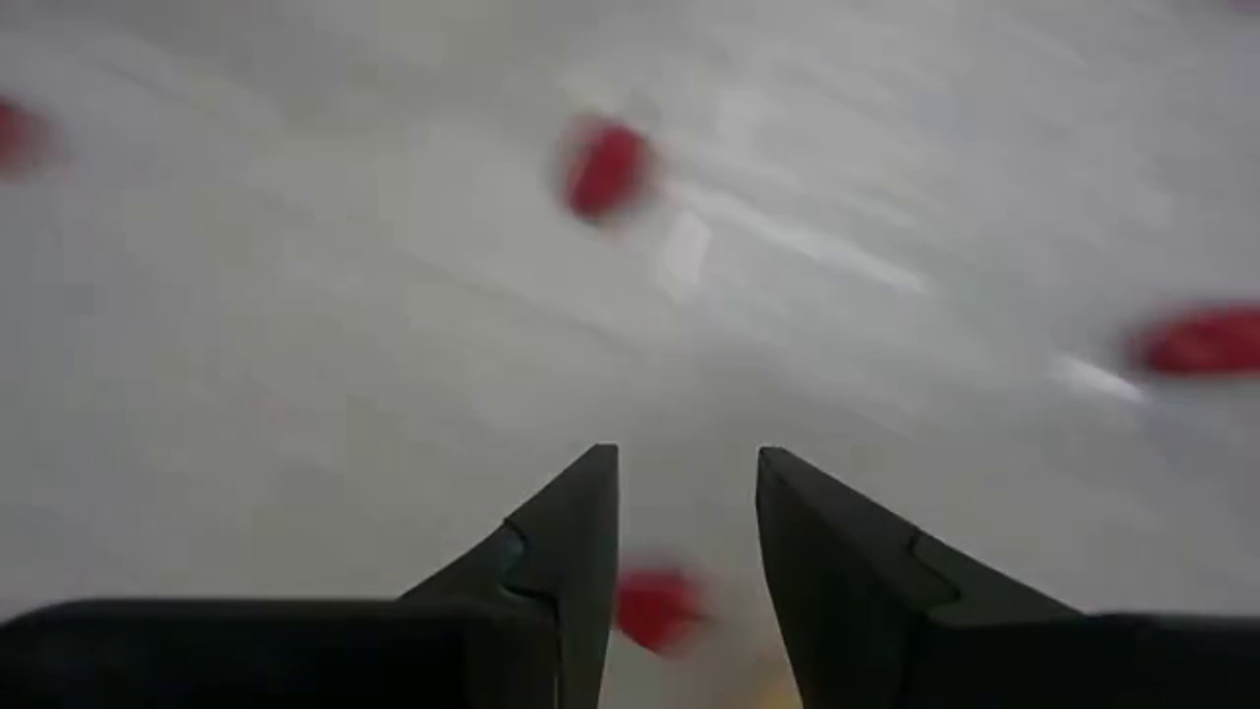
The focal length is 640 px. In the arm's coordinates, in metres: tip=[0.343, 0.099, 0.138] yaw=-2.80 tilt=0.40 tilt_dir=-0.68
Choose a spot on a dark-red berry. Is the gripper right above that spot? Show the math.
Dark-red berry: at (660, 605)
Going straight down, the gripper lands at: (738, 397)
Offset right in the picture ≈ -0.029 m
Offset up in the picture ≈ -0.083 m
Picture right, in the arm's axes = (cos(yaw), sin(yaw)) = (cos(-2.80), sin(-2.80)) = (-0.942, -0.335)
Picture up, in the arm's axes = (-sin(yaw), cos(yaw)) = (0.335, -0.942)
Move = offset right × picture right + offset up × picture up = -0.029 × (-0.942, -0.335) + (-0.083) × (0.335, -0.942) = (0.000, 0.088) m
New position = tip + move = (0.343, 0.099) + (0.000, 0.088) = (0.343, 0.187) m
Distance to move = √(0.000² + 0.088²) = 0.088 m
Lined up (within 0.02 m)? 0.088 ≥ 0.02, so no
